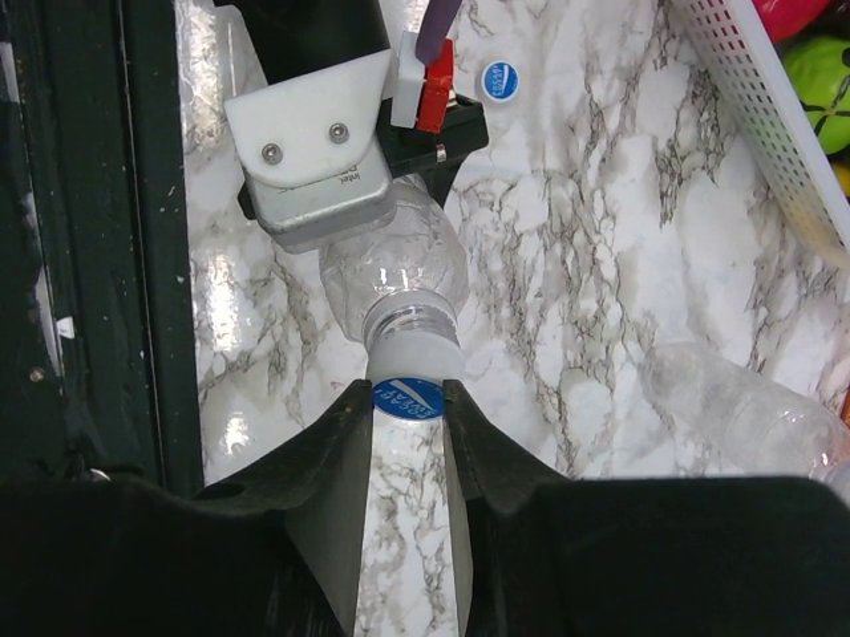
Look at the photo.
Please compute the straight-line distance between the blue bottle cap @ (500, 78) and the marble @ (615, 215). Around 14.5 centimeters.
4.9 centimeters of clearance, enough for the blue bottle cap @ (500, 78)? Yes.
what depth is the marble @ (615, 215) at Around 42.6 centimeters.
